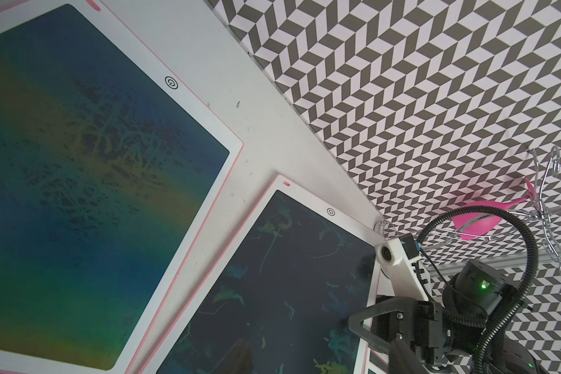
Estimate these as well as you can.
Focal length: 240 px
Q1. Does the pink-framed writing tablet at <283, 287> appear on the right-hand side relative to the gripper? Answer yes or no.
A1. no

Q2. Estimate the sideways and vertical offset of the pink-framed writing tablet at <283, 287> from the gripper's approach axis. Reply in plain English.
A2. It's 0.022 m to the left and 0.101 m down.

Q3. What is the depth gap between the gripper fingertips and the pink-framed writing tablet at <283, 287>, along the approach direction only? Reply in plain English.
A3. Roughly 0.145 m ahead of the tips.

